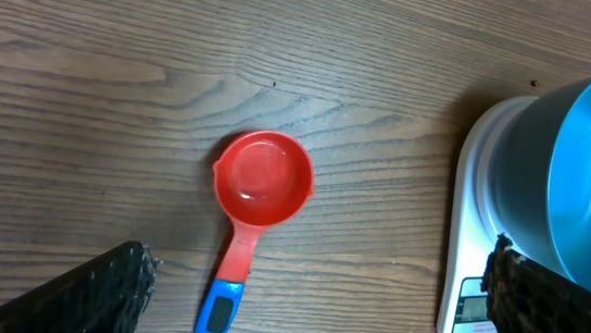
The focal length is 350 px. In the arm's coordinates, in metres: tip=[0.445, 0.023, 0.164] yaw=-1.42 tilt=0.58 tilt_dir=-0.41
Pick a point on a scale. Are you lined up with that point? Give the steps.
Scale: at (476, 225)
Where the gripper would land: (244, 191)
Gap right in the image ≈ 0.189 m
Gap up in the image ≈ -0.032 m
Image right, in the arm's axes = (cos(yaw), sin(yaw)) = (cos(-1.42), sin(-1.42)) = (0.150, -0.989)
Image up, in the arm's axes = (-sin(yaw), cos(yaw)) = (0.989, 0.150)
Move = gap right * image right + gap up * image up = 0.189 * (0.150, -0.989) + (-0.032) * (0.989, 0.150) = (-0.003, -0.192) m
New position = tip + move = (0.445, 0.023) + (-0.003, -0.192) = (0.442, -0.169) m
Distance to move = sqrt((-0.003)^2 + (-0.192)^2) = 0.192 m
Lined up (within 0.02 m)? 0.192 >= 0.02, so no
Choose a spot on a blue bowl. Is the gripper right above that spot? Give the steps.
Blue bowl: at (582, 201)
Where the gripper would land: (244, 191)
Gap right in the image ≈ 0.293 m
Gap up in the image ≈ -0.014 m
Image right, in the arm's axes = (cos(yaw), sin(yaw)) = (cos(-1.42), sin(-1.42)) = (0.150, -0.989)
Image up, in the arm's axes = (-sin(yaw), cos(yaw)) = (0.989, 0.150)
Move = gap right * image right + gap up * image up = 0.293 * (0.150, -0.989) + (-0.014) * (0.989, 0.150) = (0.030, -0.292) m
New position = tip + move = (0.445, 0.023) + (0.030, -0.292) = (0.475, -0.269) m
Distance to move = sqrt(0.030^2 + (-0.292)^2) = 0.294 m
Lined up (within 0.02 m)? 0.294 >= 0.02, so no
